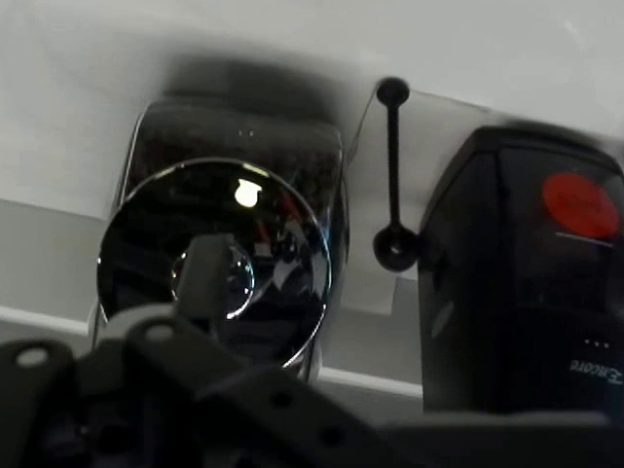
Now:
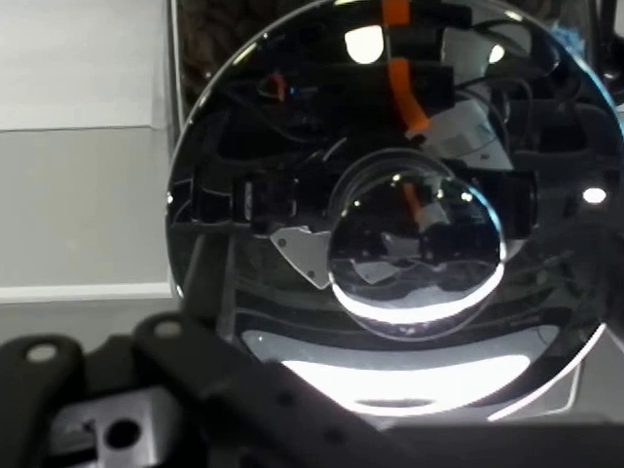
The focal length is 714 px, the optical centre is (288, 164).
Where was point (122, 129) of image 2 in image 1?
[69, 215]
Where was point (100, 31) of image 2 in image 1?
[83, 150]
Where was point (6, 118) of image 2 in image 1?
[0, 191]
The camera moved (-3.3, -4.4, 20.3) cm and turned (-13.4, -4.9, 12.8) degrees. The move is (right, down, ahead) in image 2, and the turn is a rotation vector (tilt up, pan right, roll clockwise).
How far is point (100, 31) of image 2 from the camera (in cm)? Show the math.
Match in image 1: (83, 150)
Lens distortion: small
Corrected for the turn = (83, 150) rotated by (13.4, 4.9, -12.8) degrees = (126, 23)
Shift in x = 126 - 100 = 26 px
Pixels from centre = 126 - 288 = -162 px
Depth = (focal length * move right - pixels from centre * move ahead) / shift = (714 * (-3.3) - (-162) * 20.3) / 26 = (-2356.2 - (-3288.6)) / 26 = 932.4 / 26 = 35.9 cm
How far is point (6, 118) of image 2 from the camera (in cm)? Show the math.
Match in image 1: (0, 191)
Lens distortion: small
Corrected for the turn = (0, 191) rotated by (13.4, 4.9, -12.8) degrees = (61, 81)
Shift in x = 61 - 6 = 55 px
Pixels from centre = 61 - 288 = -227 px
Depth = (focal length * move right - pixels from centre * move ahead) / shift = (714 * (-3.3) - (-227) * 20.3) / 55 = (-2356.2 - (-4608.1)) / 55 = 2251.9 / 55 = 40.9 cm
